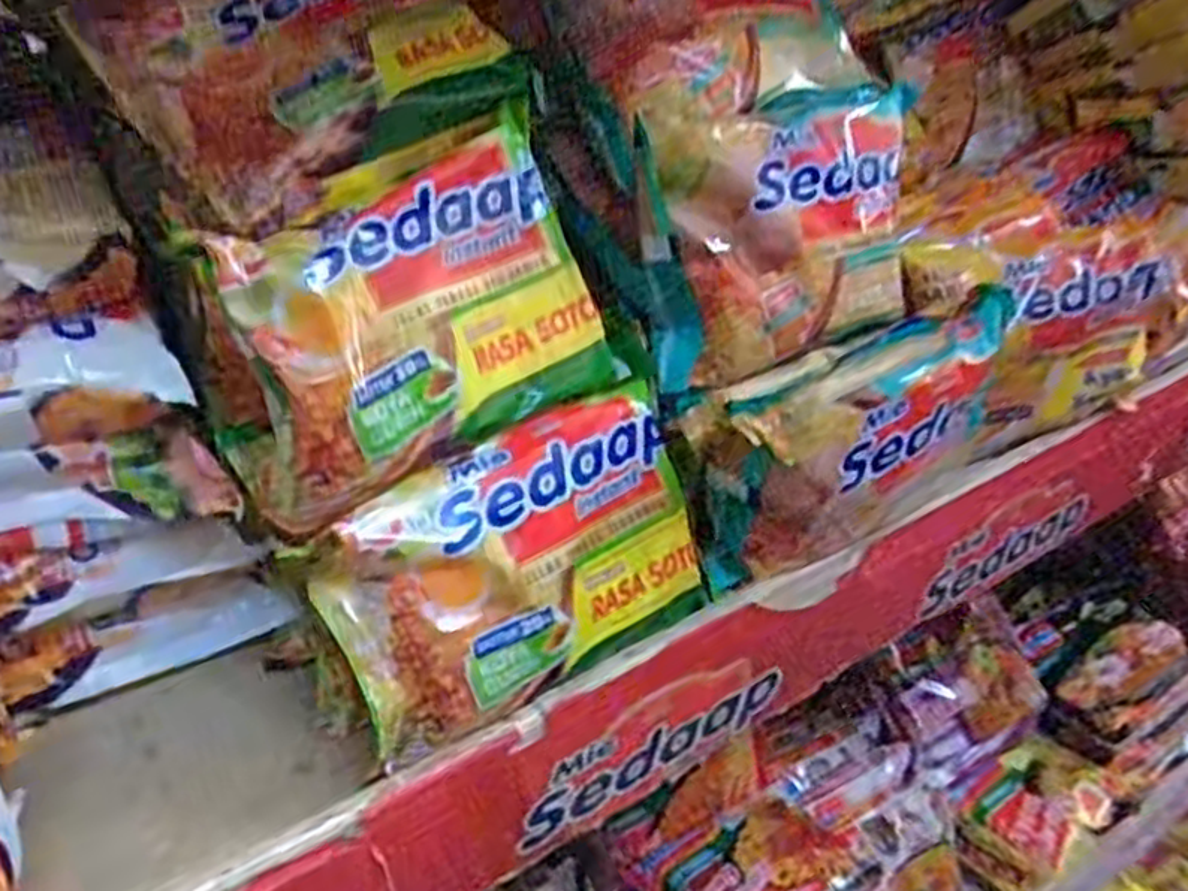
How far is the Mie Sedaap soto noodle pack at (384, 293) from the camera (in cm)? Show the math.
Edges: (225, 454), (588, 289)
True size ≈ 13.7 cm
Size in the image = sqrt((588 - 225)^2 + (454 - 289)^2) = 399 px
Focal length ≈ 960 px
Distance from the camera = focal length * true size / size in the image = 960 * 13.7 / 399 = 33.0 cm
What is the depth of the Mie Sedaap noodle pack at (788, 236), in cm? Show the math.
Edges: (773, 95), (771, 368)
True size ≈ 10.9 cm
Size in the image = sqrt((773 - 771)^2 + (368 - 95)^2) = 273 px
Distance from the camera = focal length * true size / size in the image = 960 * 10.9 / 273 = 38.3 cm
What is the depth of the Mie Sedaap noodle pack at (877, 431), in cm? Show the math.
Edges: (705, 480), (1003, 342)
True size ≈ 13.0 cm
Size in the image = sqrt((1003 - 705)^2 + (480 - 342)^2) = 328 px
Distance from the camera = focal length * true size / size in the image = 960 * 13.0 / 328 = 38.0 cm
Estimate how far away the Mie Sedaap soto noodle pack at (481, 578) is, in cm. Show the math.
Edges: (339, 651), (680, 485)
True size ≈ 13.4 cm
Size in the image = sqrt((680 - 339)^2 + (651 - 485)^2) = 379 px
Distance from the camera = focal length * true size / size in the image = 960 * 13.4 / 379 = 33.9 cm
